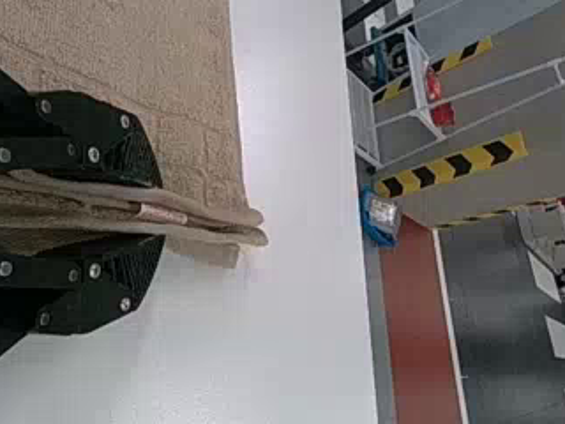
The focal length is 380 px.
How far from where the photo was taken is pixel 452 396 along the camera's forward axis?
2398 mm

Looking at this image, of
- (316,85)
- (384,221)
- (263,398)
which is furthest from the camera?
(384,221)

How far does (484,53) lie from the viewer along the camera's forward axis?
1.991 m

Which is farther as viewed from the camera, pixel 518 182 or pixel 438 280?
pixel 438 280

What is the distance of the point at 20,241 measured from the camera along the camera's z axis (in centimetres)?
15.3

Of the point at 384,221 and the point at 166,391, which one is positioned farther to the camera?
the point at 384,221

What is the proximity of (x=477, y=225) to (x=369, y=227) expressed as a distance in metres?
2.499

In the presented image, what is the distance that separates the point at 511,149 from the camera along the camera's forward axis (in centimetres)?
178.3

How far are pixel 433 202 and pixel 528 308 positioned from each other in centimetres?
338.0

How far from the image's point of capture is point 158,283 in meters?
0.196

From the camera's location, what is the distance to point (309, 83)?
14.81 inches

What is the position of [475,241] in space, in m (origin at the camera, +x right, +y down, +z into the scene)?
(1.898, 0.287, 3.702)

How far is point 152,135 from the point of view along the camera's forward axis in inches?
8.33

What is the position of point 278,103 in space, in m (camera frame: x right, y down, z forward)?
(-0.004, -0.093, 0.327)

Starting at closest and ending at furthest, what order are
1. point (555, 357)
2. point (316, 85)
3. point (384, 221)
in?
point (316, 85) < point (384, 221) < point (555, 357)

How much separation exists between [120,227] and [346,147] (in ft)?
0.900

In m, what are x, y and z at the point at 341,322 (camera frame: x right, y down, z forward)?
(0.048, 0.089, 0.309)

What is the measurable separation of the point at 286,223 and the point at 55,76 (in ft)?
0.564

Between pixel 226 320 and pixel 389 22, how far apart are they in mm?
3070

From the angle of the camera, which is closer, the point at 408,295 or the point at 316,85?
the point at 316,85

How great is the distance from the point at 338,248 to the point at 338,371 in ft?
0.328

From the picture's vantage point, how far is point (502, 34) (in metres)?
1.956

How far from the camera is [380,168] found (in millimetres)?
2219
